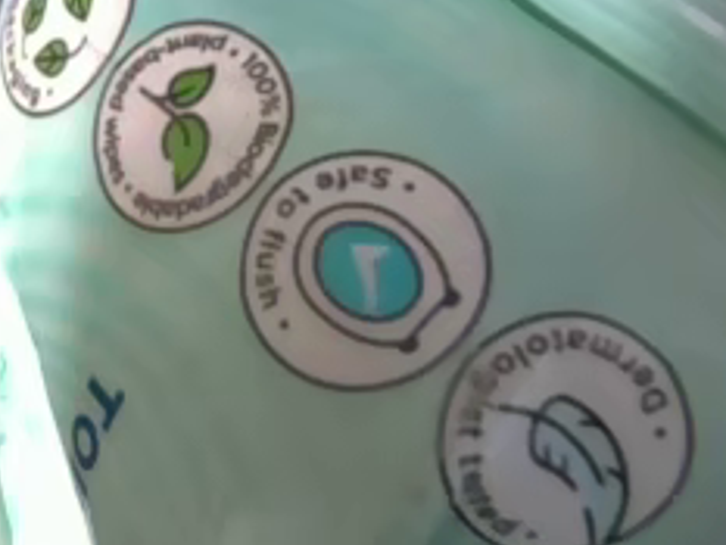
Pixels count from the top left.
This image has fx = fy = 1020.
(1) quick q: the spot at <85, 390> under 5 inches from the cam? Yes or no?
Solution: Yes.
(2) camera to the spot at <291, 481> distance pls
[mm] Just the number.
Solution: 87
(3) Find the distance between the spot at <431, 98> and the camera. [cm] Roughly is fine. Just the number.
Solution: 9
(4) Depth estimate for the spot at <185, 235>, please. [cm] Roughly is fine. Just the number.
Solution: 9
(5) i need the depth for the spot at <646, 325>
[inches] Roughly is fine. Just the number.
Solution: 4
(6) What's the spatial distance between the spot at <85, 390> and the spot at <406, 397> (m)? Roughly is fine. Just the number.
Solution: 0.03
